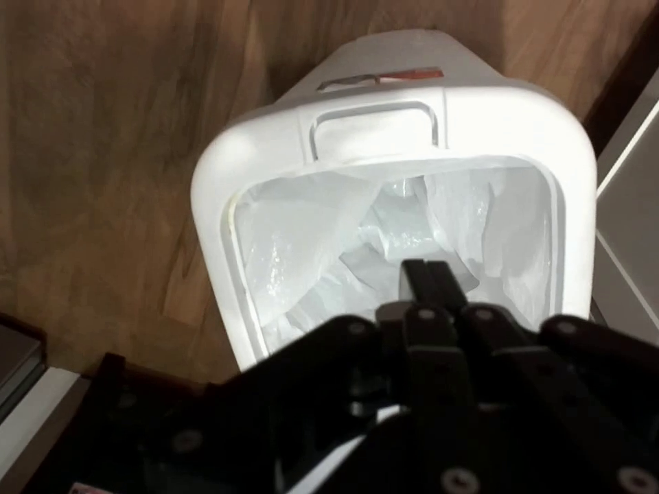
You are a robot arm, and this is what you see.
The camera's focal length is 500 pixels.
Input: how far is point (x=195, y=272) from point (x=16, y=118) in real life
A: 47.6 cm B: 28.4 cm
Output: A
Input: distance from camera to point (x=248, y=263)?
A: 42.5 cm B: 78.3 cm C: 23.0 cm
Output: A
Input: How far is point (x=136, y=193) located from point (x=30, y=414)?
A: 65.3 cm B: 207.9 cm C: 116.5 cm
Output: A
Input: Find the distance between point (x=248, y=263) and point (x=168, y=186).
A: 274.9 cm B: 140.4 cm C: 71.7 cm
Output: C
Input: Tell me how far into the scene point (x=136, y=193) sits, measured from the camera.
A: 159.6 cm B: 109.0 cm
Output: B
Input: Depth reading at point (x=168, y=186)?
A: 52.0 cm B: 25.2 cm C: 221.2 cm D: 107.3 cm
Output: D
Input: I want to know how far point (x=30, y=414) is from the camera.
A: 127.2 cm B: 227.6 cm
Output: A
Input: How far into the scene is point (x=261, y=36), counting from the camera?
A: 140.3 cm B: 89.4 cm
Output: B
